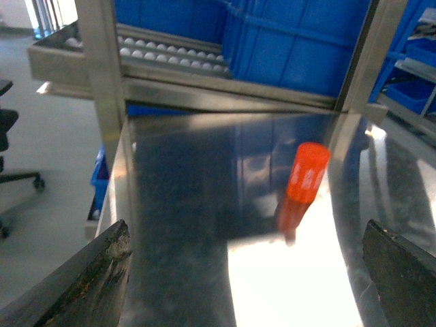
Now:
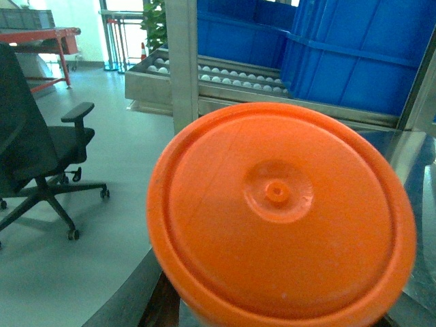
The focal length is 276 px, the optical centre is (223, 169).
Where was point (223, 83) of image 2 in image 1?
[156, 61]
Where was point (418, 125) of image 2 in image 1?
[354, 107]
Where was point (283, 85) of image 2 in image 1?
[224, 63]
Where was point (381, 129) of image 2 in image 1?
[320, 111]
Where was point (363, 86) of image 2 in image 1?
[302, 66]
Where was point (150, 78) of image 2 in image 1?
[61, 56]
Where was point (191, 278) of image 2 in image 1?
out of view
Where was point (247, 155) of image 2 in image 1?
moved
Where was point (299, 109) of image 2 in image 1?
moved
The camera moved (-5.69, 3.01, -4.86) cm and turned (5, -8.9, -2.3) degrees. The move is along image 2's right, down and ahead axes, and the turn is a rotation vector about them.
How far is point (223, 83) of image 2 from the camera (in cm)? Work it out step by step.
Same point in image 1: (156, 61)
Lens distortion: small
Without the rotation = (156, 61) rotated by (-5, 8.9, 2.3) degrees = (205, 88)
Shift in x = 205 - 223 = -18 px
Pixels from centre = 205 - 223 = -18 px
Depth = (focal length * move right - pixels from centre * move ahead) / shift = (276 * (-5.69) - (-18) * (-4.86)) / (-18) = (-1570.44 - 87.48) / (-18) = -1657.92 / (-18) = 92.1 cm
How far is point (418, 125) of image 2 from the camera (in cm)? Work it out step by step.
Same point in image 1: (354, 107)
Lens distortion: small
Without the rotation = (354, 107) rotated by (-5, 8.9, 2.3) degrees = (411, 134)
Shift in y = 134 - 125 = 9 px, too small to triangulate
Depth ~ 74.8 cm
